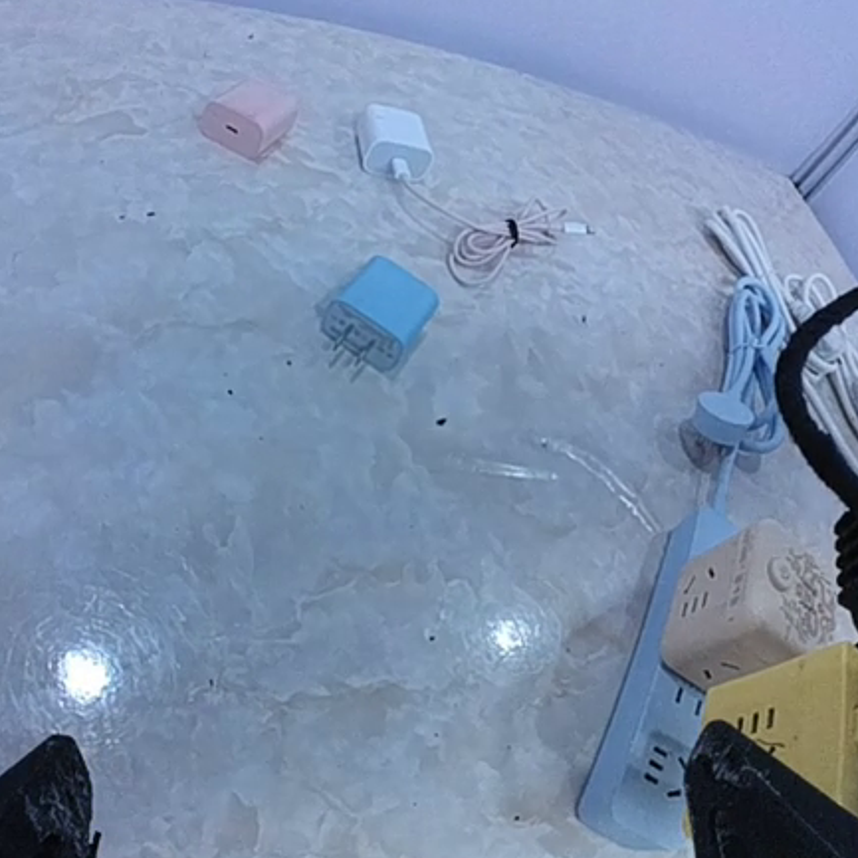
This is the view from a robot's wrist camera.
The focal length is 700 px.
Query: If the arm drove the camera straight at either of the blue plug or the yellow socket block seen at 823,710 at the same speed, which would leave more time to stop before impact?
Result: the blue plug
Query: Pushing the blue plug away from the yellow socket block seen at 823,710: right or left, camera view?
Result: left
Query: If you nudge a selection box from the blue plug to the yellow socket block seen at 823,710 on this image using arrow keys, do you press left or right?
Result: right
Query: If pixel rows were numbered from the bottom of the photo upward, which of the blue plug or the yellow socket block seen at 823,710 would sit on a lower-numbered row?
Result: the yellow socket block
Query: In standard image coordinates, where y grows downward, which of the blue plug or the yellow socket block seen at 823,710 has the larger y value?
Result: the yellow socket block
